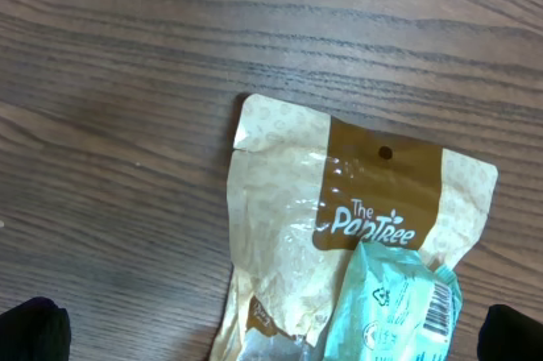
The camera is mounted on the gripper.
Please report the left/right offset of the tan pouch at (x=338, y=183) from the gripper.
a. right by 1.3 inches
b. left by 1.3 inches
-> a
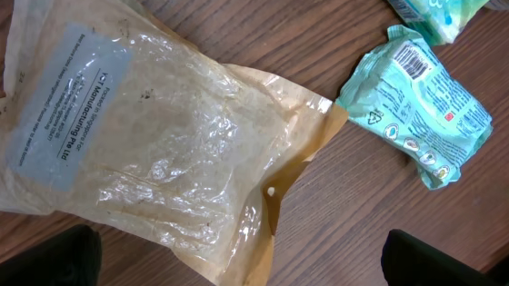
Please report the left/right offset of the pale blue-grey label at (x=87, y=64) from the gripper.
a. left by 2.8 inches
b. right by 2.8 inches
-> a
